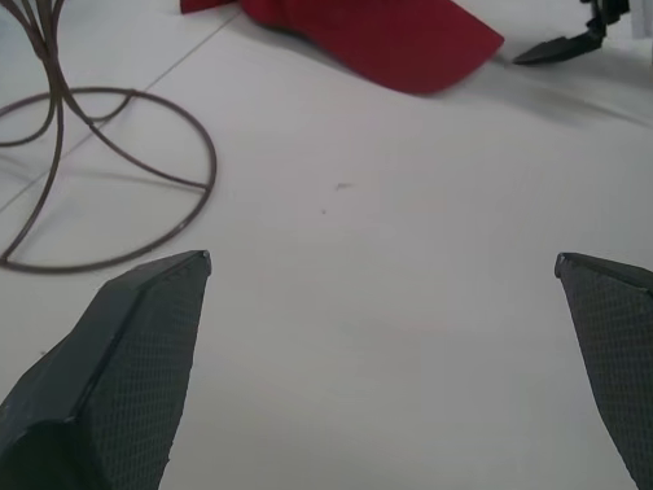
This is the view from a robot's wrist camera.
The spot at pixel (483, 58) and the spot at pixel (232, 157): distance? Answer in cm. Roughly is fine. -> Roughly 23cm.
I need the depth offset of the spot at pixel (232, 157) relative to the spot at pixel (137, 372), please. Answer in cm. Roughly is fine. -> The spot at pixel (232, 157) sits 26cm further back.
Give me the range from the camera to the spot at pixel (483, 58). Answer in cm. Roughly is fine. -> Approximately 42cm.
